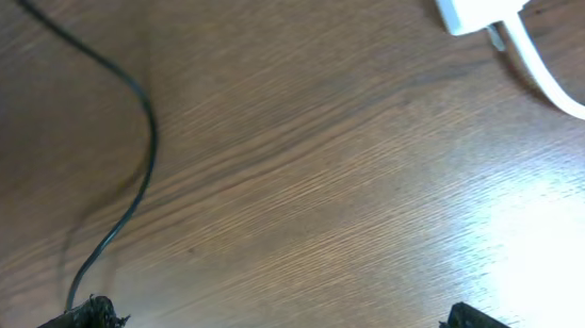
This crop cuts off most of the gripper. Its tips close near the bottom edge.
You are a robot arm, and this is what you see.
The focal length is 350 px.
jaw alignment to the white adapter @ column 470, row 15 ... right by 11.4 cm, up by 8.2 cm
the white adapter @ column 470, row 15 forward distance from tips along the tool axis ... 16.6 cm
